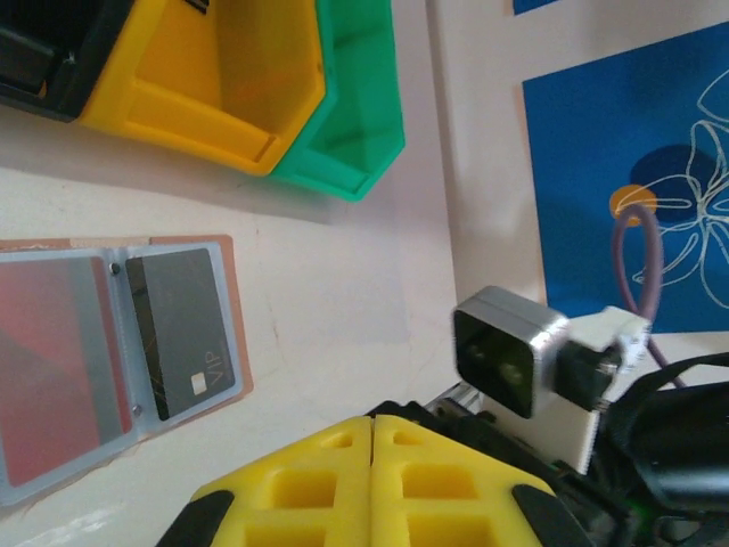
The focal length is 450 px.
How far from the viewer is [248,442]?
293 mm

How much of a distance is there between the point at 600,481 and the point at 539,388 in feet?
0.280

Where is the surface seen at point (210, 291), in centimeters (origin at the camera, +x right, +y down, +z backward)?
(-9.2, 1.1, -26.5)

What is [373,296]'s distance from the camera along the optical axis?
464mm

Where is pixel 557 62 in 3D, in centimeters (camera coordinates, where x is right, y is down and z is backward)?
(30.5, -33.4, -70.3)

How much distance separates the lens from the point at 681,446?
20.1cm

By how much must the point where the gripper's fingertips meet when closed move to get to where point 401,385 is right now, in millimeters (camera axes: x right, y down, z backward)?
(39, 91, -405)

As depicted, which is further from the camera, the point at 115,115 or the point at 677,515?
the point at 677,515

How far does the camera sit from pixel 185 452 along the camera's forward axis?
250mm

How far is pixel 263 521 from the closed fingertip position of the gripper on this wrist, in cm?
3.8

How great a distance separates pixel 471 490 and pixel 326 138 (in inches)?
14.53

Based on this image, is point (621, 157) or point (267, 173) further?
point (621, 157)

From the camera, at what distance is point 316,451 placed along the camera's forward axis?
0.247ft

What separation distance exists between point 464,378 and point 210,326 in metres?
0.150

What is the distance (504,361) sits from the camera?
17.4 centimetres

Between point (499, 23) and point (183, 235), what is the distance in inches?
27.72

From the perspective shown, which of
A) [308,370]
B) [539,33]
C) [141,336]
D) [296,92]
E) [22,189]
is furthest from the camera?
[539,33]

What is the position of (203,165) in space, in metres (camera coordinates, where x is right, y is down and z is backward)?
(-0.103, -0.068, -0.284)

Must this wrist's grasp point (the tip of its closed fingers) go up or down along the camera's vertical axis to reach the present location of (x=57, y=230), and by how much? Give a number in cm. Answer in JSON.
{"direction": "up", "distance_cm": 5.4}

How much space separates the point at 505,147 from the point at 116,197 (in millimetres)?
648

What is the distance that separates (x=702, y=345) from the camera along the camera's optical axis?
610 mm

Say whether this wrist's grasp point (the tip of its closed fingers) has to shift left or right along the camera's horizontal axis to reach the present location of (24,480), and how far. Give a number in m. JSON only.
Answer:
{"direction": "left", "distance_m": 0.132}

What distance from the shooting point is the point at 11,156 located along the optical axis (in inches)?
7.53

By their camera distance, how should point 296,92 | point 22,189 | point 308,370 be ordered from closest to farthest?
point 22,189
point 296,92
point 308,370

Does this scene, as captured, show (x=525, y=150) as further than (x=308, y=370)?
Yes

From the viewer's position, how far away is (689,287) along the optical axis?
620 millimetres

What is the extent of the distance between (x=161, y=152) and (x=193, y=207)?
3.6 cm
